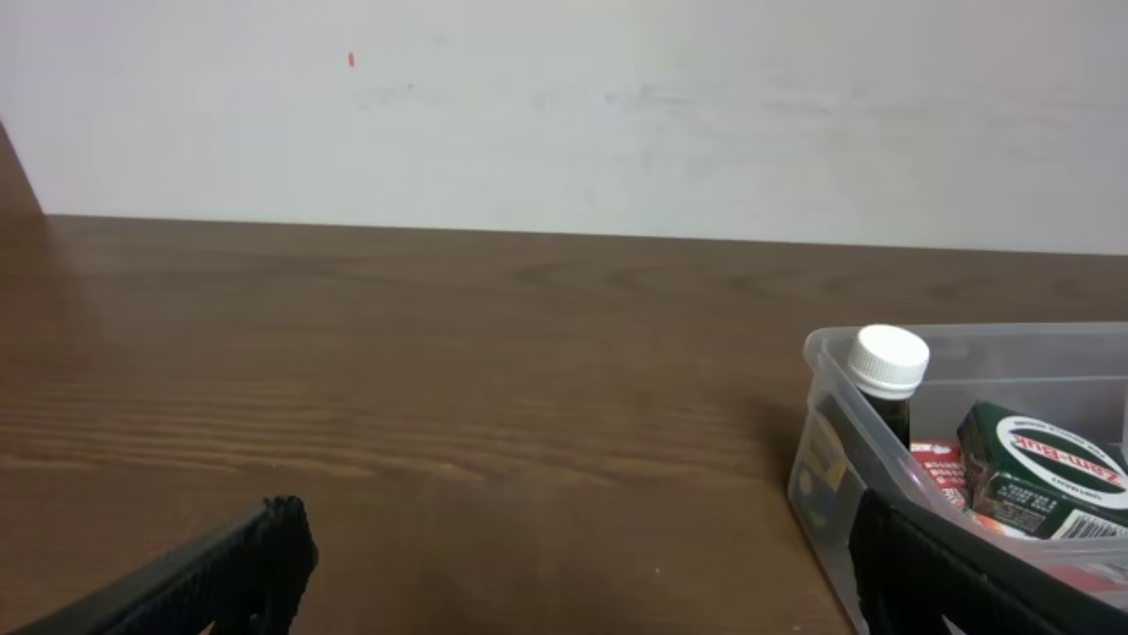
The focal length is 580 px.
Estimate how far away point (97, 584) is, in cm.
25.6
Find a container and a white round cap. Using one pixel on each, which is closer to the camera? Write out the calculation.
Container: pixel (1047, 369), depth ≈ 31.0 cm
White round cap: pixel (887, 362), depth ≈ 24.0 cm
Compare the depths: 24.0 < 31.0
Closer: white round cap
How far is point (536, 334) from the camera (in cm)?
45.0
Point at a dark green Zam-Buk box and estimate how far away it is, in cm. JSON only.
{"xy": [1047, 482], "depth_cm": 24.7}
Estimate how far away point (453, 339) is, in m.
0.44
